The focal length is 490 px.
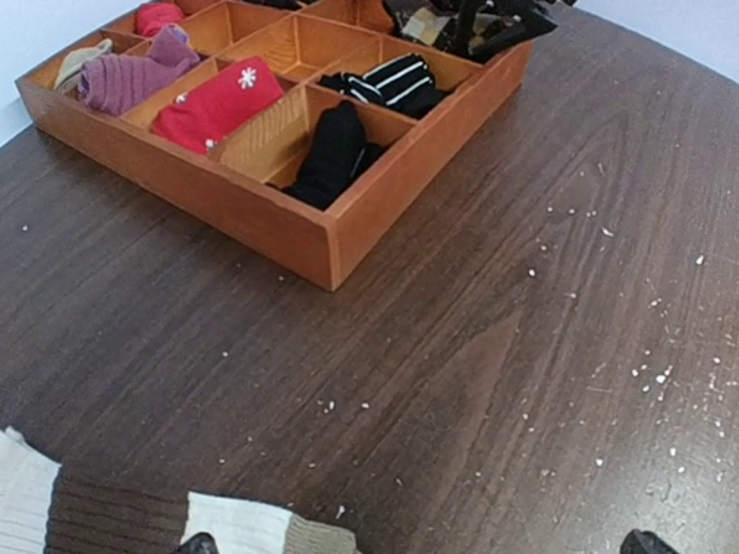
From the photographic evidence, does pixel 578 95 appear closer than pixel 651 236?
No

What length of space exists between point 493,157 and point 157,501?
11.12 inches

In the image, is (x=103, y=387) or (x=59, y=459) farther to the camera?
(x=103, y=387)

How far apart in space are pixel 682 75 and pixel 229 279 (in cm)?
50.4

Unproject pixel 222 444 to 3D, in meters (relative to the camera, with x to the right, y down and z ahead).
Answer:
(-0.066, 0.072, 0.202)

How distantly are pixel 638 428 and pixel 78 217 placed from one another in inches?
13.85

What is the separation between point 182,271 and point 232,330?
51mm

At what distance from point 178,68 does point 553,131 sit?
10.84 inches

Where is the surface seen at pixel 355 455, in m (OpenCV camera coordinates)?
(-0.007, 0.075, 0.200)

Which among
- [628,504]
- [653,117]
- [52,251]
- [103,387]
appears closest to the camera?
[628,504]

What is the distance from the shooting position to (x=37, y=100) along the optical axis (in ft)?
1.072

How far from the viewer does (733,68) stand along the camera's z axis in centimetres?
48.2

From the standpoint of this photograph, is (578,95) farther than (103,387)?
Yes

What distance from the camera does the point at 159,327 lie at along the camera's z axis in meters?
0.239

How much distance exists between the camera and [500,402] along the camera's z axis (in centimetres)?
21.4

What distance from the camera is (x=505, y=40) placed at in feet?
1.023

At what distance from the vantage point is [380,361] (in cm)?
22.7

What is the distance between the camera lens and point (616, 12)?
1.744 ft

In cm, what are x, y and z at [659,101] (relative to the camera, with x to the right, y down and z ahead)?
(26.8, -17.2, 39.1)

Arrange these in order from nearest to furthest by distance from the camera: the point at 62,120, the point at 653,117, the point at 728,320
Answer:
the point at 728,320 < the point at 62,120 < the point at 653,117

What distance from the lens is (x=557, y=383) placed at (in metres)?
0.219

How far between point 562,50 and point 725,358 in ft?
1.146

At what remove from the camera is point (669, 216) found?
0.962ft
